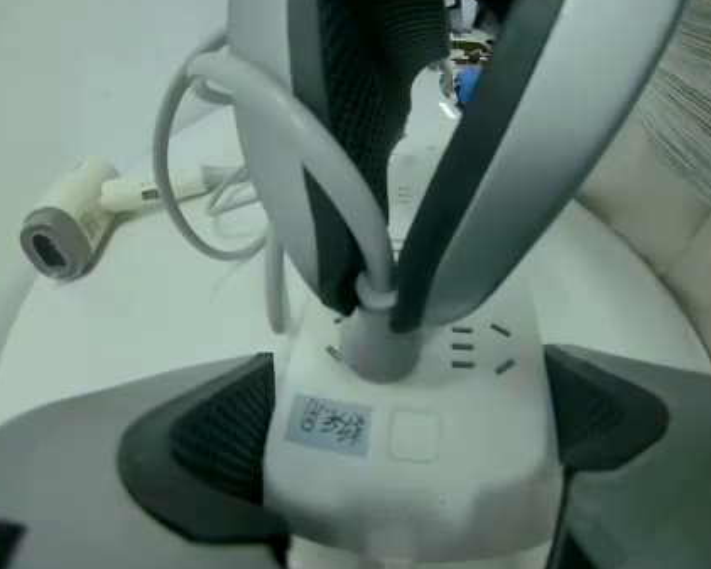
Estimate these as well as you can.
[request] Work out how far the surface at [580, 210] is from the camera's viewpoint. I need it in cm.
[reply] Its depth is about 15.1 centimeters.
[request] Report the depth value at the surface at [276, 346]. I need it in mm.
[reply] Its depth is about 128 millimeters.
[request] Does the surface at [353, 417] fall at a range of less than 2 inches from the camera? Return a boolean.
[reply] false
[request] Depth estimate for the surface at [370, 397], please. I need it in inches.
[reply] I'd estimate 3.4 inches.
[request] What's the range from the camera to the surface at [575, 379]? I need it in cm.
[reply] Roughly 5.1 centimeters from the viewpoint.
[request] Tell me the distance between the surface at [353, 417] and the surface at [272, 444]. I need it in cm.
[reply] Roughly 2.7 centimeters in a straight line.
